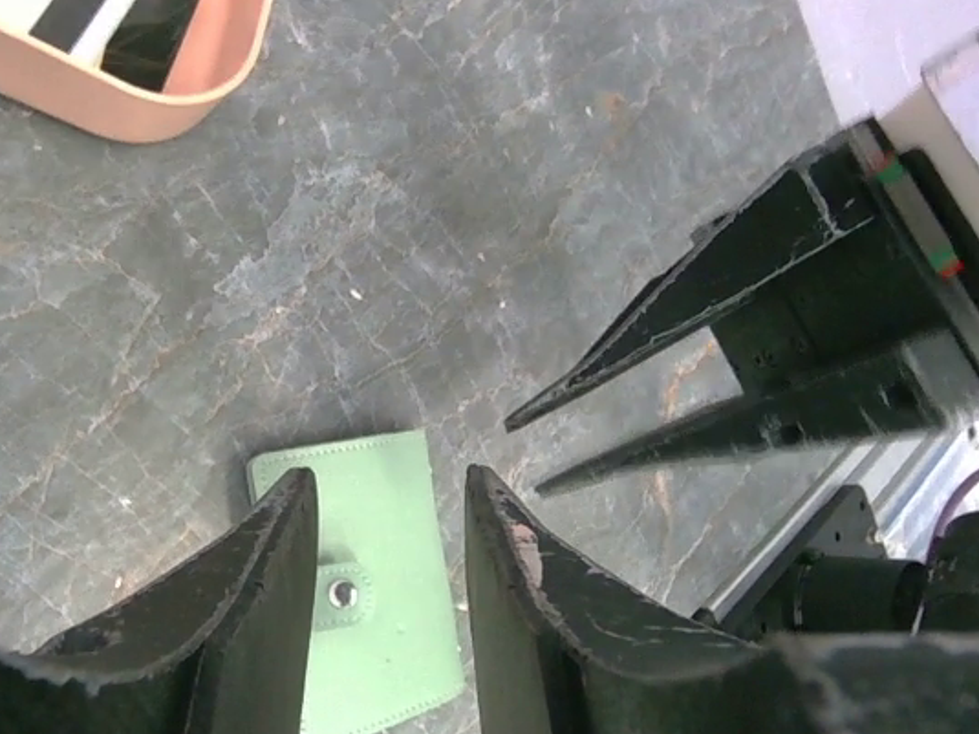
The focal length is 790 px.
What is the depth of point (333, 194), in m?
0.325
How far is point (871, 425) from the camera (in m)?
0.189
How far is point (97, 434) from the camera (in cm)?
26.0
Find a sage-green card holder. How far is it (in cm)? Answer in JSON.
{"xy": [383, 672], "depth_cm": 28.5}
